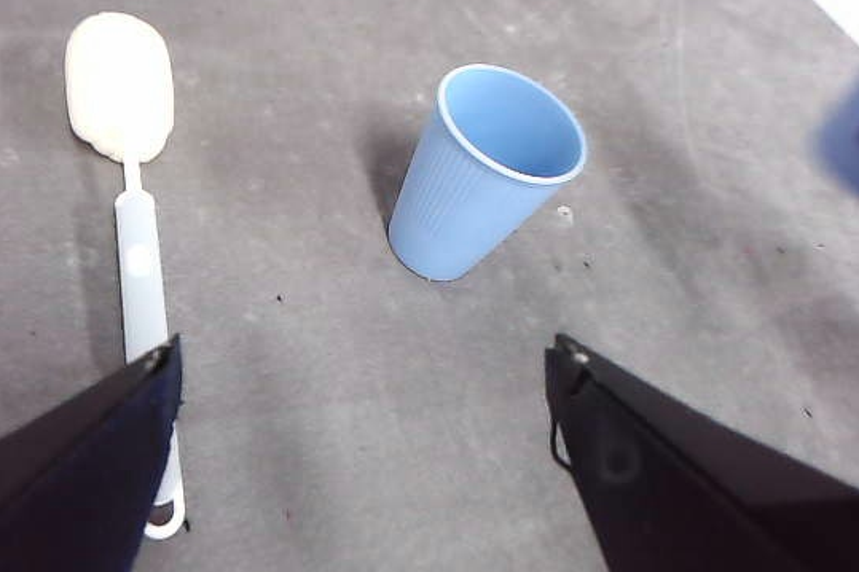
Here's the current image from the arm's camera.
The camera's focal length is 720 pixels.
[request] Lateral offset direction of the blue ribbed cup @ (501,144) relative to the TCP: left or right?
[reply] right
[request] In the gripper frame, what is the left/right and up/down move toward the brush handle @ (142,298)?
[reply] 10.2 centimeters to the left, 7.9 centimeters down
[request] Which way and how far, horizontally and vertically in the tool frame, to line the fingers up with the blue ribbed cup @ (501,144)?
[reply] 7.8 centimeters to the right, 3.5 centimeters down
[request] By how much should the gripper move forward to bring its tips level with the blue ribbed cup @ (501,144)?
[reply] 28.9 centimeters
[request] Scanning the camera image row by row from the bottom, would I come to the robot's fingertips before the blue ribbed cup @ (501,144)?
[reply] yes
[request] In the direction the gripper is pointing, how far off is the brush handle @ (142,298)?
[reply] 18.1 centimeters
